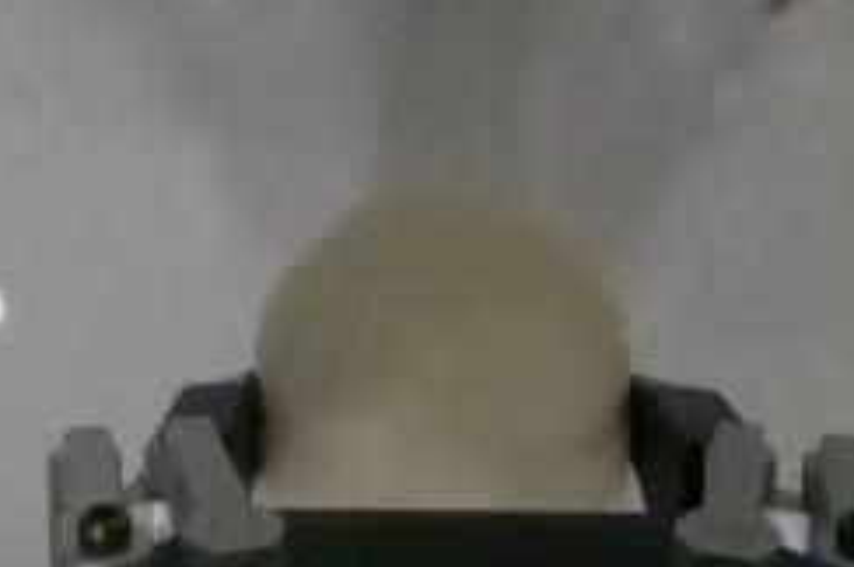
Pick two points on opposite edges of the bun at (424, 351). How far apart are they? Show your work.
Actual size ≈ 7.3 cm
Edges: (257, 351), (628, 351)
Apparent size = 628 − 257 = 371 px
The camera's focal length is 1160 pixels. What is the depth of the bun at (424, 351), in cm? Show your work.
Distance from the camera = focal length × actual size ÷ apparent size = 1160 × 7.3 ÷ 371 = 22.8 cm
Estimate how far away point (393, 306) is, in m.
0.225
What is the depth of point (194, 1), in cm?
28.9
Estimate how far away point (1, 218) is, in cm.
28.7
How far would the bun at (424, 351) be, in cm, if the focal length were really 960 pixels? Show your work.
Distance from the camera = focal length × actual size ÷ apparent size = 960 × 7.3 ÷ 371 = 18.9 cm
